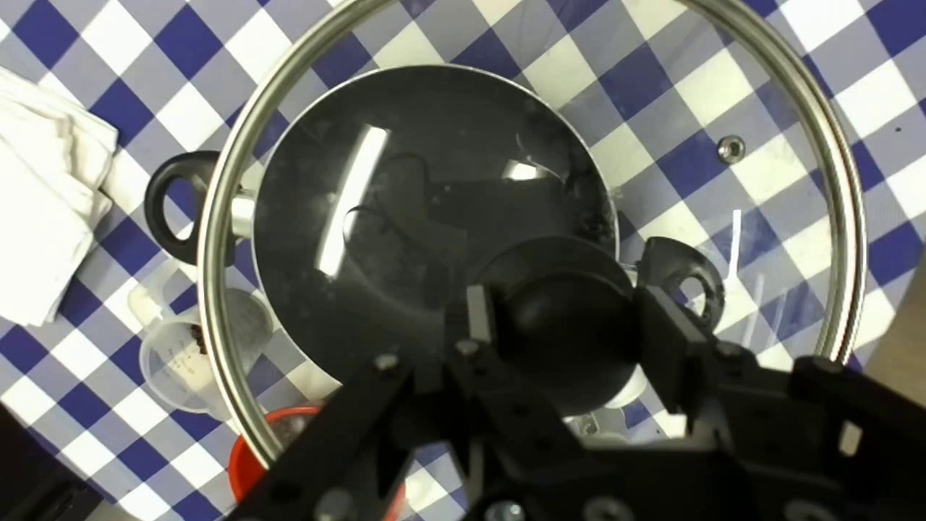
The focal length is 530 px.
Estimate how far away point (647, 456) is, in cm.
9.5
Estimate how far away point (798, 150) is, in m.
0.418
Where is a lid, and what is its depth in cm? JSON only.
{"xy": [680, 87], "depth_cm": 40.9}
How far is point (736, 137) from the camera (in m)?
0.418
